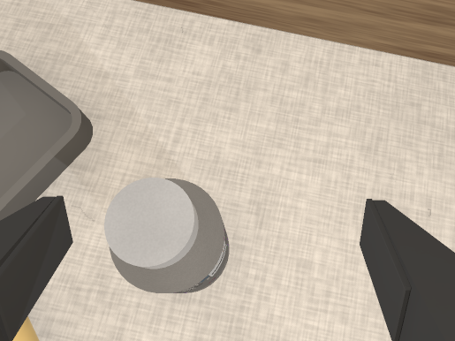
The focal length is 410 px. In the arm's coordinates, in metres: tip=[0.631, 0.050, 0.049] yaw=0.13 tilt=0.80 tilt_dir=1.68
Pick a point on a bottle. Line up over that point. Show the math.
Bottle: pixel (166, 236)
Where the gripper would land if it went straight down: (232, 258)
Error right in the picture ≈ -0.018 m
Error up in the picture ≈ -0.001 m
Picture right, in the arm's axes = (cos(yaw), sin(yaw)) = (cos(0.13), sin(0.13)) = (0.992, 0.130)
Picture up, in the arm's axes = (-sin(yaw), cos(yaw)) = (-0.130, 0.992)
Move = error right × picture right + error up × picture up = -0.018 × (0.992, 0.130) + (-0.001) × (-0.130, 0.992) = (-0.018, -0.003) m
Target = tip + move = (0.631, 0.050) + (-0.018, -0.003) = (0.613, 0.047) m
Length of the move = √((-0.018)² + (-0.003)²) = 0.018 m
Lined up before moving (within 0.02 m)? 0.018 < 0.02, so yes
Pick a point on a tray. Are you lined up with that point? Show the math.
Tray: pixel (5, 140)
Where the gripper would land if it went straight down: (232, 258)
Error right in the picture ≈ -0.139 m
Error up in the picture ≈ 0.069 m
Picture right, in the arm's axes = (cos(yaw), sin(yaw)) = (cos(0.13), sin(0.13)) = (0.992, 0.130)
Picture up, in the arm's axes = (-sin(yaw), cos(yaw)) = (-0.130, 0.992)
Move = error right × picture right + error up × picture up = -0.139 × (0.992, 0.130) + 0.069 × (-0.130, 0.992) = (-0.147, 0.050) m
Target = tip + move = (0.631, 0.050) + (-0.147, 0.050) = (0.484, 0.100) m
Length of the move = √((-0.147)² + 0.050²) = 0.155 m
Lined up (within 0.02 m)? 0.155 ≥ 0.02, so no
